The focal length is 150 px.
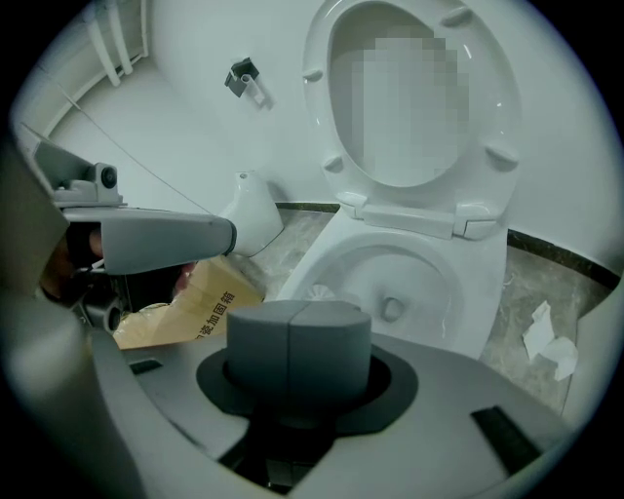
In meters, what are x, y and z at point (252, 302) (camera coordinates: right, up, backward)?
(-0.346, -0.315, -0.806)

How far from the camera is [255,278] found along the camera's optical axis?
106.9 centimetres

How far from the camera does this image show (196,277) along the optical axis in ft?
1.917

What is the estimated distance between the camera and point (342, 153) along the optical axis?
0.251 meters

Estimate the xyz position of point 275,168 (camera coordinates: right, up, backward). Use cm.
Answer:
(-28.5, 65.7, -108.2)

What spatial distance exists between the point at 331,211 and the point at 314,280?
2.830 feet

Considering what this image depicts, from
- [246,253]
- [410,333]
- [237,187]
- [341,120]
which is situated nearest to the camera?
[341,120]

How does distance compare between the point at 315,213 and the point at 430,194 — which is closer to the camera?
the point at 430,194

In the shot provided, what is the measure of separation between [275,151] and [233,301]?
101.3 cm

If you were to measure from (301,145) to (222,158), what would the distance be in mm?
1177

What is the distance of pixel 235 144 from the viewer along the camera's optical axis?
3.660ft

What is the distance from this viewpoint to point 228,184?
4.875 ft

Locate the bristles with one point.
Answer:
[317, 289]

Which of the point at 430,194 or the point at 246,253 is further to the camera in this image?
the point at 246,253

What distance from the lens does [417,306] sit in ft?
1.014

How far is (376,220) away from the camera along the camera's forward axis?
285mm

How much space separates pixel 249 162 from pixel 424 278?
61.89 inches

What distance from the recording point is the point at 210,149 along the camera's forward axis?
122.4 centimetres
